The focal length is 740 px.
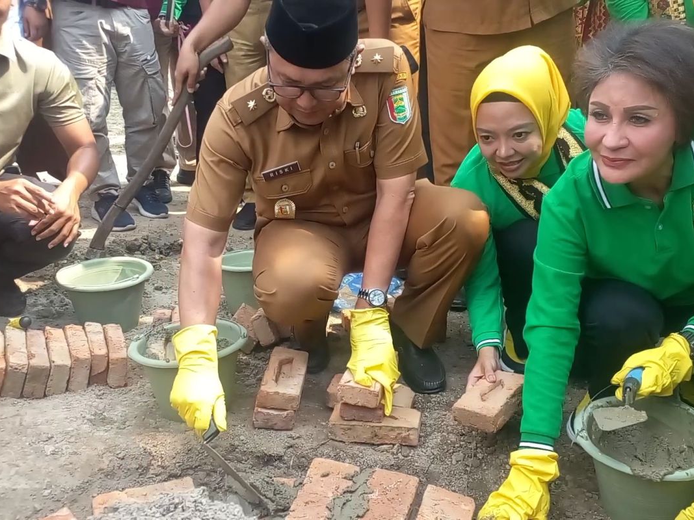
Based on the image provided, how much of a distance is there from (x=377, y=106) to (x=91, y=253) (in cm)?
201

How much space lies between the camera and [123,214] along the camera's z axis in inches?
172

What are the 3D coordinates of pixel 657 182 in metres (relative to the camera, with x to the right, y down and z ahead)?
(0.84, -0.21, 2.02)

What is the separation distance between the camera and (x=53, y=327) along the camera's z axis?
3172mm

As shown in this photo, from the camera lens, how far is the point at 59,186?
318 centimetres

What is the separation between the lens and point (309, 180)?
8.37 feet

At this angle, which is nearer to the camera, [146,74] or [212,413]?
[212,413]

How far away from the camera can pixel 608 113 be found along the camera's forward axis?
1886 millimetres

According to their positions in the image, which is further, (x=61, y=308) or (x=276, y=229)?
(x=61, y=308)

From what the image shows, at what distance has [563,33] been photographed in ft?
10.0

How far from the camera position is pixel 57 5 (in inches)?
161

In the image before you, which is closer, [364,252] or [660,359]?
[660,359]

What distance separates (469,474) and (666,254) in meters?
0.86

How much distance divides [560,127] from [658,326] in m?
0.79

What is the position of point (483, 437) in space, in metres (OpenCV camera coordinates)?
(0.44, 0.57, 2.38)

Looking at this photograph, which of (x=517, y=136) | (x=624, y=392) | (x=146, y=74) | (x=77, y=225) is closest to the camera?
(x=624, y=392)

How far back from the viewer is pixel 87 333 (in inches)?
112

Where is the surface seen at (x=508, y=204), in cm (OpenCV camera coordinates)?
(58, -20, 268)

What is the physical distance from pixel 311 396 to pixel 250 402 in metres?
0.22

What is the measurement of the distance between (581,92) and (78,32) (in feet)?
10.0

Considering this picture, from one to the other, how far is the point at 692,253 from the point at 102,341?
6.66 feet

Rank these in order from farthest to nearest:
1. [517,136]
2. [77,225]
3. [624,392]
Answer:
[77,225], [517,136], [624,392]

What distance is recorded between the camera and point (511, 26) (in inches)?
116
